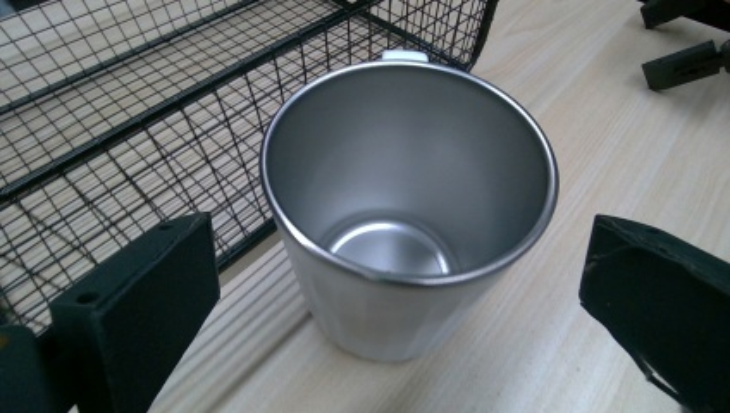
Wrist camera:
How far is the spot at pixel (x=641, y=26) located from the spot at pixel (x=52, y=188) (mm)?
481 mm
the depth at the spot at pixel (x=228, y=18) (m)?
0.335 m
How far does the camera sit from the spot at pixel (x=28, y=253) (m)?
0.196 m
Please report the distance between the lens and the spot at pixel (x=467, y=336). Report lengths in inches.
7.0 in
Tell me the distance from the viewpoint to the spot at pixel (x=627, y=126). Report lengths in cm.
26.5 cm
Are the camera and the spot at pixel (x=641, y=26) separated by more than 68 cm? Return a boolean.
False
